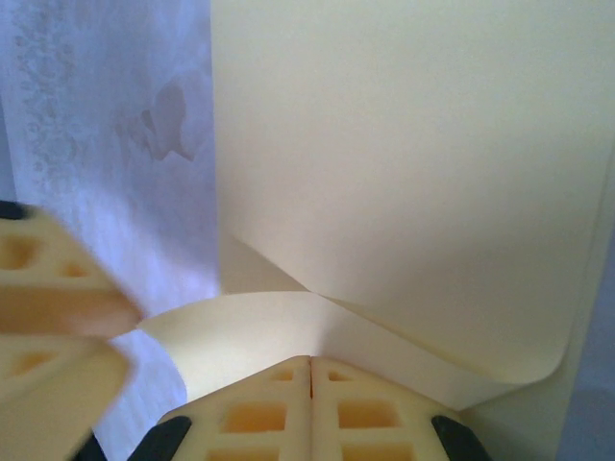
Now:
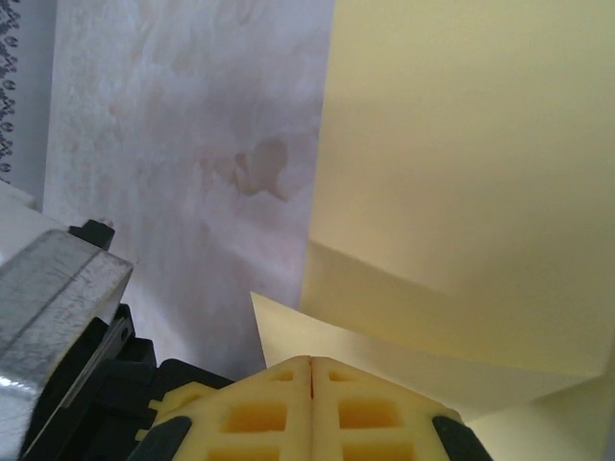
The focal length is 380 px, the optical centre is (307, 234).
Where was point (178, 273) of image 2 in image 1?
[121, 258]
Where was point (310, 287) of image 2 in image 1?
[229, 260]
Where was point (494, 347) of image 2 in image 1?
[426, 319]
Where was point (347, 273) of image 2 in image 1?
[260, 238]
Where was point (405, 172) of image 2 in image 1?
[299, 94]
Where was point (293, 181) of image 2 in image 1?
[194, 132]
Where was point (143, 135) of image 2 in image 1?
[69, 109]
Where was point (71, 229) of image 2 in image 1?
moved
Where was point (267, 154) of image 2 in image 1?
[167, 104]
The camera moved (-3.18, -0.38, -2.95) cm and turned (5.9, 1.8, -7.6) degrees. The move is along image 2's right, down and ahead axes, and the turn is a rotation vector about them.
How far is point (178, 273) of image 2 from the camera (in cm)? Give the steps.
In image 1: (121, 258)
Lens distortion: small
With the camera's turn undone = (121, 258) rotated by (-5.9, -1.8, 7.6) degrees = (100, 272)
Parallax in x = 100 − 178 = -78 px
Pixels from centre = 100 − 307 = -207 px
Depth = (focal length × move right − pixels from centre × move ahead) / parallax = (380 × (-3.18) − (-207) × (-2.95)) / (-78) = (-1208.4 − 610.65) / (-78) = -1819.05 / (-78) = 23.3 cm
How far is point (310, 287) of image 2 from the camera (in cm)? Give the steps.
In image 1: (229, 260)
Lens distortion: small
With the camera's turn undone = (229, 260) rotated by (-5.9, -1.8, 7.6) degrees = (210, 288)
Parallax in x = 210 − 310 = -100 px
Pixels from centre = 210 − 307 = -97 px
Depth = (focal length × move right − pixels from centre × move ahead) / parallax = (380 × (-3.18) − (-97) × (-2.95)) / (-100) = (-1208.4 − 286.15) / (-100) = -1494.55 / (-100) = 14.9 cm
